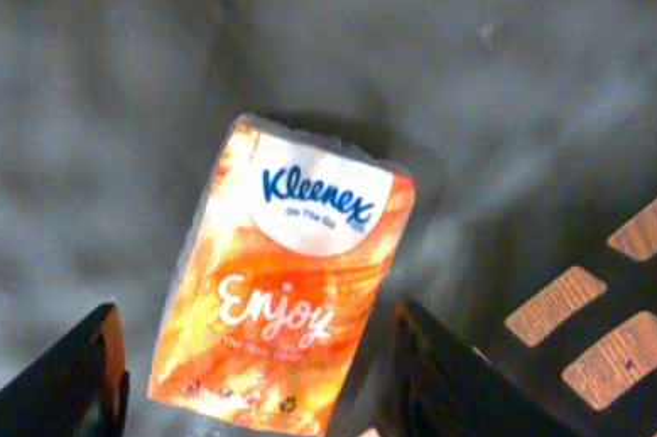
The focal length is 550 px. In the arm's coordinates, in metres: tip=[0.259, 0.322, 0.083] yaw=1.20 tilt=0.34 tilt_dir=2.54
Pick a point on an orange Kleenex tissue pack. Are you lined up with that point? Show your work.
Orange Kleenex tissue pack: at (286, 282)
Going straight down, the gripper lands at: (245, 261)
Offset right in the image: about 0.011 m
Offset up in the image: about -0.005 m
Image right, in the arm's axes = (cos(yaw), sin(yaw)) = (cos(1.20), sin(1.20)) = (0.362, 0.932)
Image up, in the arm's axes = (-sin(yaw), cos(yaw)) = (-0.932, 0.362)
Move = offset right * image right + offset up * image up = 0.011 * (0.362, 0.932) + (-0.005) * (-0.932, 0.362) = (0.009, 0.008) m
New position = tip + move = (0.259, 0.322) + (0.009, 0.008) = (0.268, 0.330) m
Distance to move = sqrt(0.009^2 + 0.008^2) = 0.012 m
Lined up (within 0.02 m)? 0.012 < 0.02, so yes
